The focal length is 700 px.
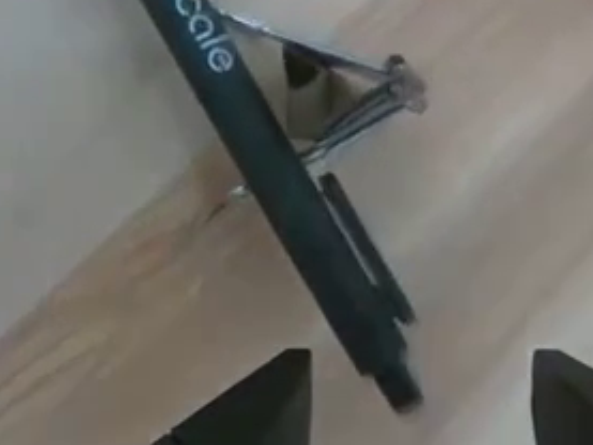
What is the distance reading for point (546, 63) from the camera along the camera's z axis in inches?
6.08

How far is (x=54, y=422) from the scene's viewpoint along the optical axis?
0.424 ft

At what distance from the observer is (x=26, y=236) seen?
12.7 centimetres

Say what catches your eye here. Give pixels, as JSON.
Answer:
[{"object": "tiny black clip", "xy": [337, 90]}]

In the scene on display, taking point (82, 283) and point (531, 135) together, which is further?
point (531, 135)

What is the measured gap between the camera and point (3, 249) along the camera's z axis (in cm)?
12.6

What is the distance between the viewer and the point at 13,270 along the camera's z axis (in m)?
0.127

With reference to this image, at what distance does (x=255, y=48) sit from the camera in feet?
0.449

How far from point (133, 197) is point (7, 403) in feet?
0.141

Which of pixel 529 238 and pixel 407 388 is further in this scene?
pixel 529 238

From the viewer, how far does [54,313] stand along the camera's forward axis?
0.423 feet

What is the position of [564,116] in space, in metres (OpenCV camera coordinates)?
(0.062, -0.024, 0.156)

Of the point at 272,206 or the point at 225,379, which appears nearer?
the point at 272,206

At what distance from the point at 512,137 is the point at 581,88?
22 millimetres

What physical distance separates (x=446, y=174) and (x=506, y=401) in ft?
0.179

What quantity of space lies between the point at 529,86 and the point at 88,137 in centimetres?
9.4

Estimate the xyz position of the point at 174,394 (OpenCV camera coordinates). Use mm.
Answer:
(-23, 33, 135)

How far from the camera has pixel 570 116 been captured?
157mm
